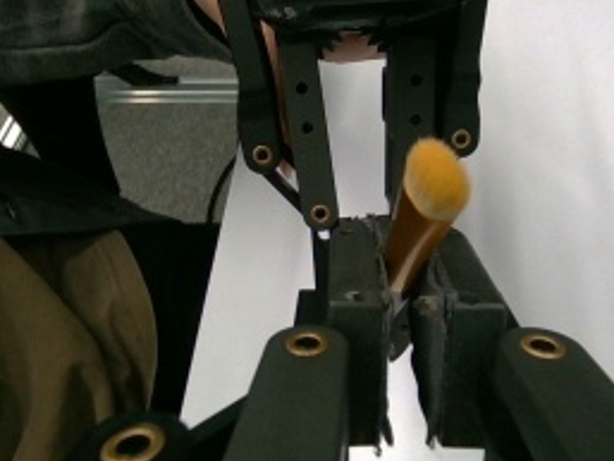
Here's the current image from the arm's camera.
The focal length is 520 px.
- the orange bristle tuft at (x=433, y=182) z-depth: 3 in
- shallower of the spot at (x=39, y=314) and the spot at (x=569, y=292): The spot at (x=569, y=292)
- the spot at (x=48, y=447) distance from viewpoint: 13 in
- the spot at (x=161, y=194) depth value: 48 in
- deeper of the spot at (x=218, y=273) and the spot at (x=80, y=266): The spot at (x=80, y=266)
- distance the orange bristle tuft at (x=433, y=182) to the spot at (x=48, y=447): 13 in
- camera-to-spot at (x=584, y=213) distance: 11 in
